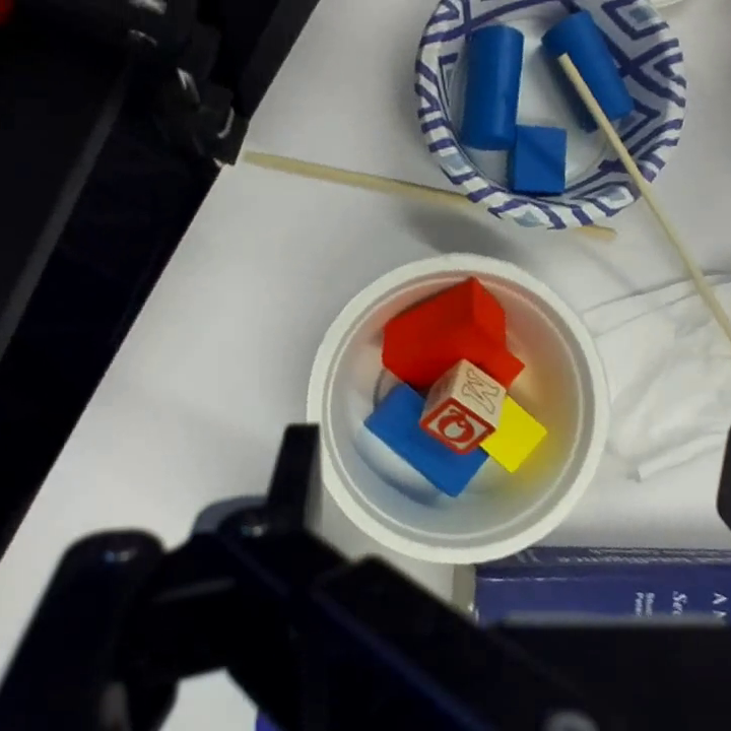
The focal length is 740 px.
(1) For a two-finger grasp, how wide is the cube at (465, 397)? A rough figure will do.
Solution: 4 centimetres
